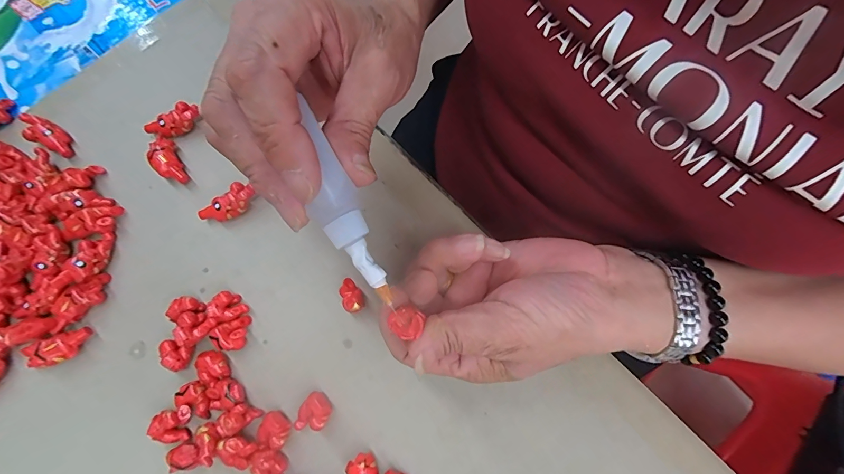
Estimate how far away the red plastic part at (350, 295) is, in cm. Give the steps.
Endpoints: (351, 278), (351, 313)
Actual size ≈ 2.2 cm
Apparent size = 313 - 278 = 35 px
Focal length ≈ 390 px
Depth = focal length · actual size / apparent size = 390 · 2.2 / 35 = 24.5 cm
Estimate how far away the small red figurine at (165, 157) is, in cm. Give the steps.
Endpoints: (162, 136), (181, 184)
Actual size ≈ 3.6 cm
Apparent size = √((181 - 162)² + (184 - 136)²) = 52 px
Depth = focal length · actual size / apparent size = 390 · 3.6 / 52 = 27.0 cm
